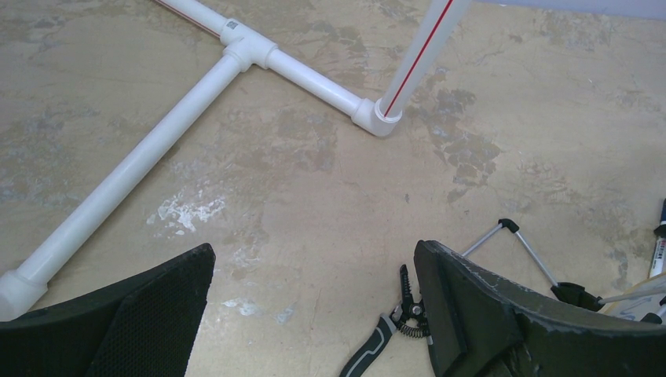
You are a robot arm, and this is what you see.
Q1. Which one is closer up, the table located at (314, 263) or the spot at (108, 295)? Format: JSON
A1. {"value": "spot at (108, 295)"}

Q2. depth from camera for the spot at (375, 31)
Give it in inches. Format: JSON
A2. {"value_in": 19.0}

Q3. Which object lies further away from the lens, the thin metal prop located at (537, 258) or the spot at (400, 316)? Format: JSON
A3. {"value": "thin metal prop located at (537, 258)"}

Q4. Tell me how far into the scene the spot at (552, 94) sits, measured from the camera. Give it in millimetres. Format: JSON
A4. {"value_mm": 507}

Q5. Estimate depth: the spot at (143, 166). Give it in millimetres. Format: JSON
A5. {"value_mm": 342}

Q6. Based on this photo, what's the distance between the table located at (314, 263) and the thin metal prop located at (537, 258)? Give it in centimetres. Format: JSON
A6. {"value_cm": 27.3}

